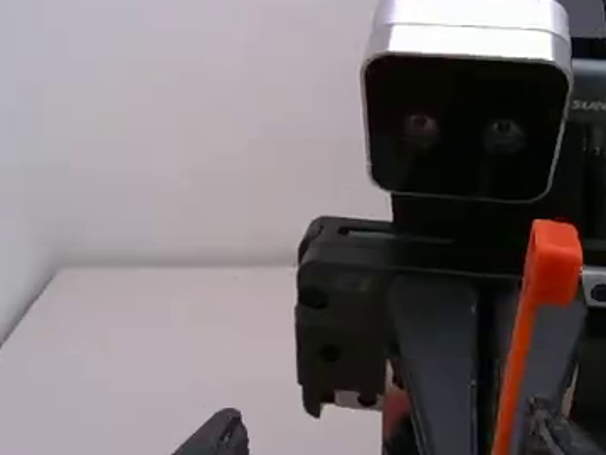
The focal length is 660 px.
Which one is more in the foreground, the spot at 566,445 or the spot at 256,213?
The spot at 566,445

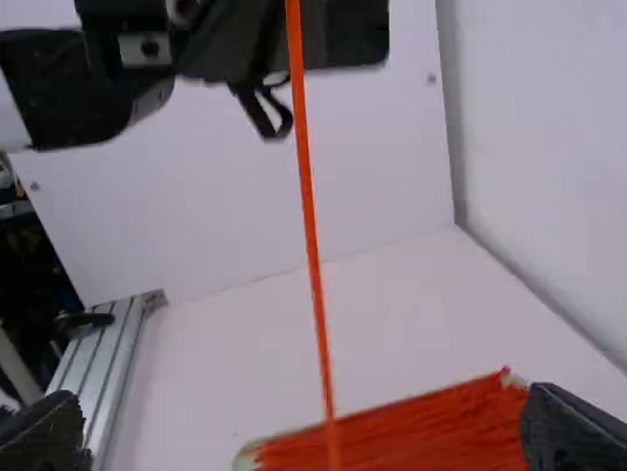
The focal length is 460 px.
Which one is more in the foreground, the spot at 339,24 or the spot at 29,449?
The spot at 29,449

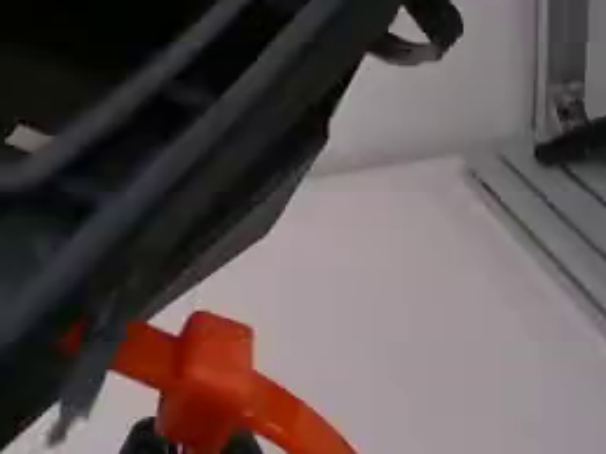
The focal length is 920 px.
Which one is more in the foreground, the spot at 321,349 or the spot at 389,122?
The spot at 321,349

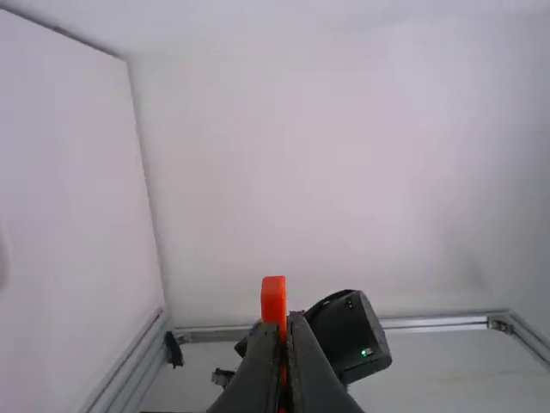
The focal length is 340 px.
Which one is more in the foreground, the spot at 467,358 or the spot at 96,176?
The spot at 96,176

